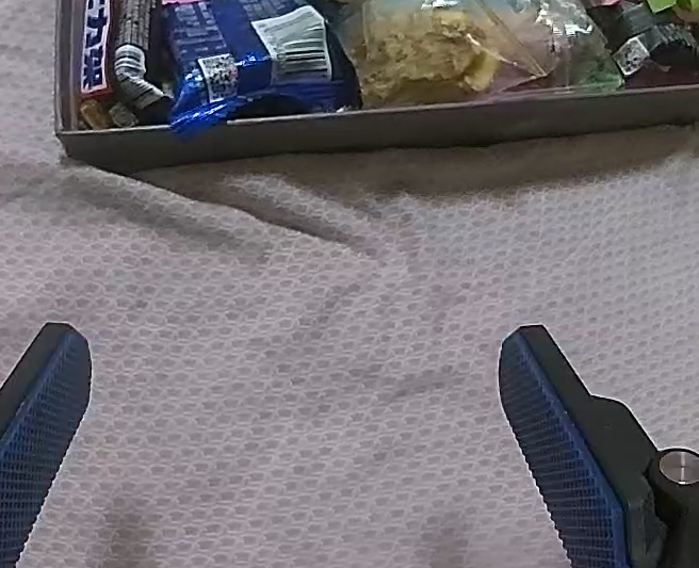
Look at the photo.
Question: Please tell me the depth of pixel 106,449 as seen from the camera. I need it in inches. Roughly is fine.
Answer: 7in

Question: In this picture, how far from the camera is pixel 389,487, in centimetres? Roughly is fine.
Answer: 18cm

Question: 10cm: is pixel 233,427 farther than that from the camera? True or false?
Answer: True

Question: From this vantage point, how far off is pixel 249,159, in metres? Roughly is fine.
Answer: 0.20m

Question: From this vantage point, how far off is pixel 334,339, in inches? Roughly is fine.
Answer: 8in

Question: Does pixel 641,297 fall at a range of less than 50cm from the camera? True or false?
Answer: True

